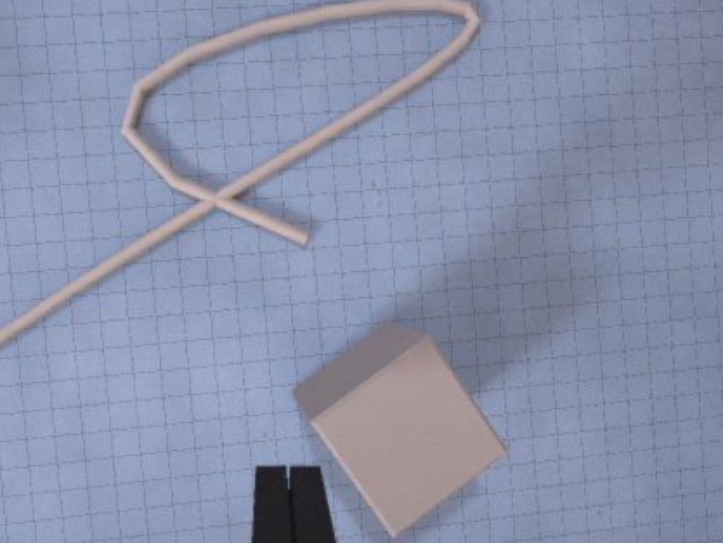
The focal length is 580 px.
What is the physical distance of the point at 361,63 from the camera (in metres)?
0.195

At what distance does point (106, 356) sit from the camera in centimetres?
17.4

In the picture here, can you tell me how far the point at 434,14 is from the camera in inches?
7.91

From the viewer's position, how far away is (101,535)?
0.175m

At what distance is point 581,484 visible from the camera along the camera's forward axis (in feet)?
0.713

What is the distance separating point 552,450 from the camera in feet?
0.703

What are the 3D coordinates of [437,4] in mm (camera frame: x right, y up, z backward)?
(23, 87, -197)

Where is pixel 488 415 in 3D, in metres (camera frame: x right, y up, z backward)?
(0.041, -0.049, -0.208)

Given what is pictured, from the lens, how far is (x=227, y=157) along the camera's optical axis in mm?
184

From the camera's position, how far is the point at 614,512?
0.724 ft
